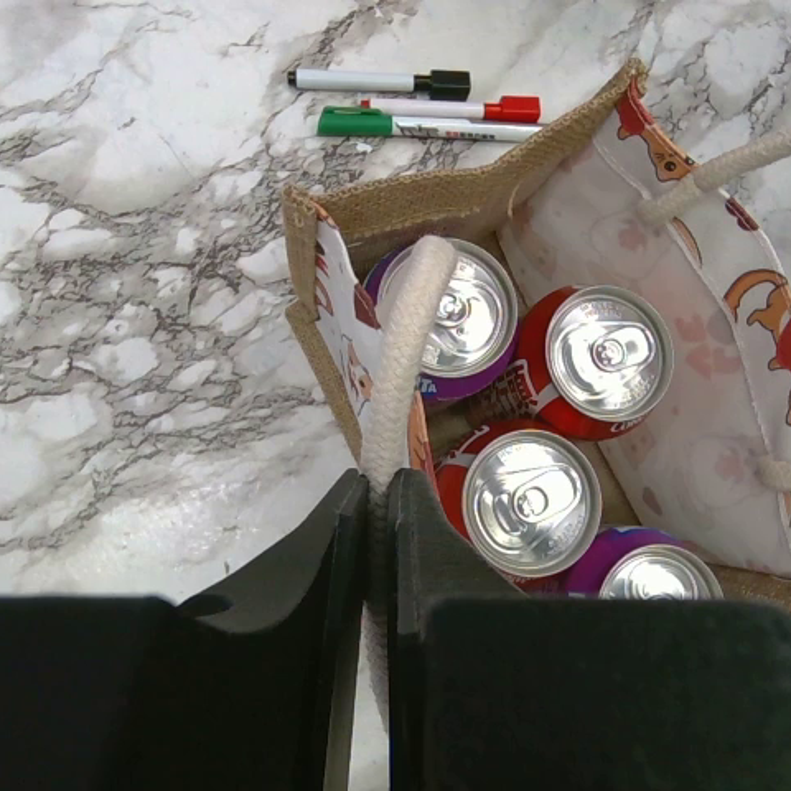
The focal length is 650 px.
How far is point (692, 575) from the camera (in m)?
0.246
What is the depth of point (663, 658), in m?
0.032
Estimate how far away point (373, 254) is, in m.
0.245
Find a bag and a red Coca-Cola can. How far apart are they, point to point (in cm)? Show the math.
Bag: at (734, 468), depth ≈ 26.4 cm
Red Coca-Cola can: at (592, 369), depth ≈ 24.8 cm
Gap across the image ≈ 7.5 cm
Depth gap = 26.4 - 24.8 = 1.6 cm
Straight-line distance = √(gap across the image² + depth gap²) = √(7.5² + 1.6²) = 7.7 cm
